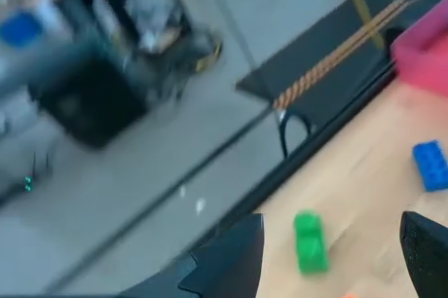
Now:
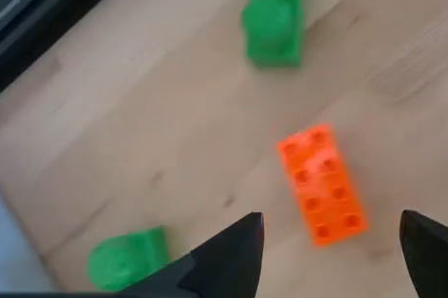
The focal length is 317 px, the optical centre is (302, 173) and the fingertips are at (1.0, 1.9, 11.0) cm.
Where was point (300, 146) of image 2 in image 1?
out of view
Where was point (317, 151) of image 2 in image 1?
out of view
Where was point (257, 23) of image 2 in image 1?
[304, 251]
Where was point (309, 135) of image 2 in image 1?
out of view
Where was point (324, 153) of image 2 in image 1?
out of view
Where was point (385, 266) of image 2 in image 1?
out of view
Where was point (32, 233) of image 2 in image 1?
out of view
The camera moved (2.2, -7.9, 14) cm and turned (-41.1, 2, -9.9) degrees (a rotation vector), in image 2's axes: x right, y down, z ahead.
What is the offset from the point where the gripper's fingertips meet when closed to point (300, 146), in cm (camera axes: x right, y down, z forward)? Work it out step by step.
In image 1: out of view, so can't triangulate
Depth by eye ≈ 17.3 cm
Right of the camera = (x - centre x) · depth / focal length = (300 - 302) · 17.3 / 317 = -0.1 cm
Down from the camera = (y - centre y) · depth / focal length = (146 - 173) · 17.3 / 317 = -1.5 cm
Offset = (right, down, depth) - fingertips = (-0.1, -1.5, 17.3) - (1.0, 1.9, 11.0) = (-1.1, -3.4, 6.3) cm
Is that point where the fingertips would close? no
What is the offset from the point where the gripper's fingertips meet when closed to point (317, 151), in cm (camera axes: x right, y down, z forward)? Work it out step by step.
In image 1: out of view, so can't triangulate
Depth by eye ≈ 17.2 cm
Right of the camera = (x - centre x) · depth / focal length = (317 - 302) · 17.2 / 317 = 0.8 cm
Down from the camera = (y - centre y) · depth / focal length = (151 - 173) · 17.2 / 317 = -1.2 cm
Offset = (right, down, depth) - fingertips = (0.8, -1.2, 17.2) - (1.0, 1.9, 11.0) = (-0.2, -3.1, 6.2) cm
Is that point where the fingertips would close? no
